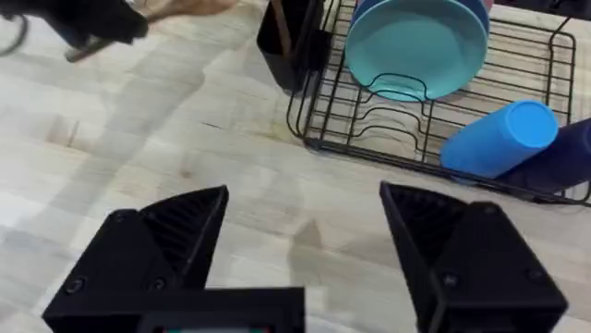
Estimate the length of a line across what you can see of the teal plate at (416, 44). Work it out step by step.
Actual size: about 17.6 cm
Edge pixels: (345, 50), (486, 50)
Apparent size = 486 - 345 = 141 px
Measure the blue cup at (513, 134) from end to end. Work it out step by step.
Actual size: about 13.7 cm
Edge pixels: (450, 167), (553, 114)
Apparent size = sqrt((553 - 450)^2 + (167 - 114)^2) = 116 px
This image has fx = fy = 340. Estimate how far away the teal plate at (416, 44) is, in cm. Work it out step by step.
Distance from the camera = focal length * actual size / apparent size = 340 * 17.6 / 141 = 42.4 cm
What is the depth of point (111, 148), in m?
0.531
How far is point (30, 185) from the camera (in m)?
0.521
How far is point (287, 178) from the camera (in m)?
0.505
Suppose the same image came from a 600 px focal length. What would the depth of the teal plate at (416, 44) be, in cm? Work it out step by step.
Distance from the camera = focal length * actual size / apparent size = 600 * 17.6 / 141 = 74.9 cm
